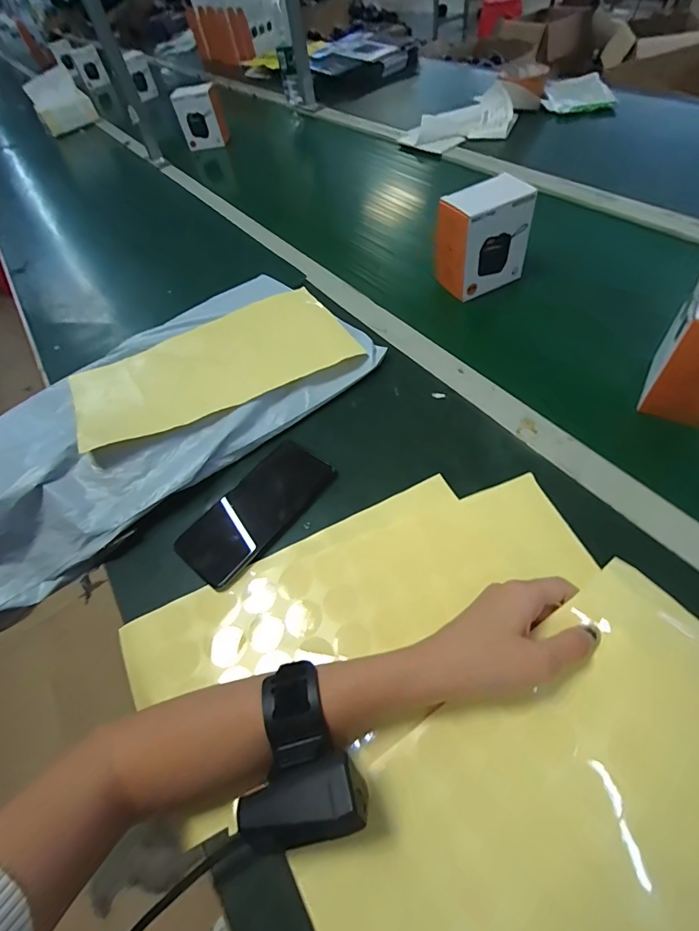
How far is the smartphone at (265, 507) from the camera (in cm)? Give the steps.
Edge pixels: (194, 573), (318, 458)
Real size across the line of sight ≈ 16.2 cm
Size in pixels = √((318 - 194)² + (573 - 458)²) = 169 px
Focal length ≈ 420 px
Depth = focal length × real size / size in pixels = 420 × 16.2 / 169 = 40.3 cm
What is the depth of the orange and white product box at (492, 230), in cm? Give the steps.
Edge pixels: (485, 180), (485, 294)
Real size across the line of sight ≈ 15.0 cm
Size in pixels = 294 - 180 = 114 px
Depth = focal length × real size / size in pixels = 420 × 15.0 / 114 = 55.3 cm
